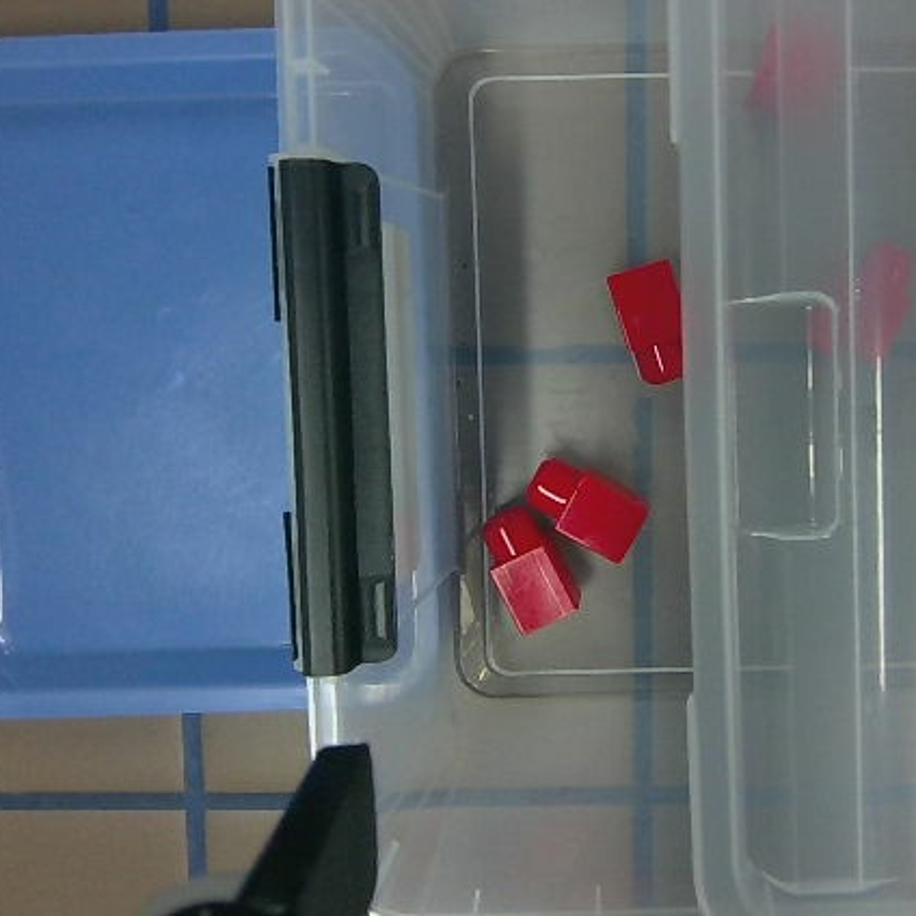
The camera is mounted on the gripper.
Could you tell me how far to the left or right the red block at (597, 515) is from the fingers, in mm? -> Estimate: 14 millimetres to the left.
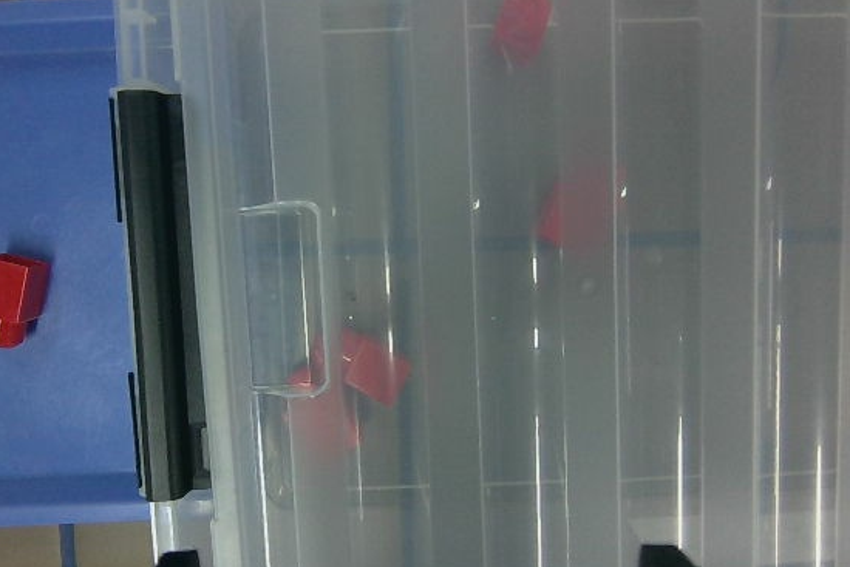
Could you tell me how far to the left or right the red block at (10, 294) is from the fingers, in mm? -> Estimate: 237 millimetres to the left.
